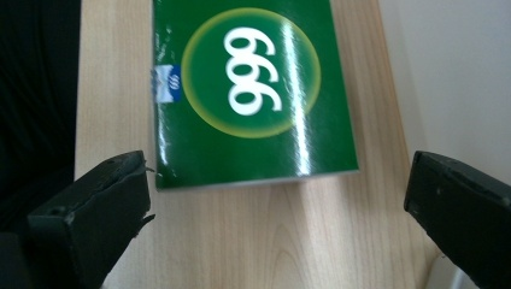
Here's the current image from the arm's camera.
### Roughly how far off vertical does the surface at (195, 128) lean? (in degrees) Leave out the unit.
86

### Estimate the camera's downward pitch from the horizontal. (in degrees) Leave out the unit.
78

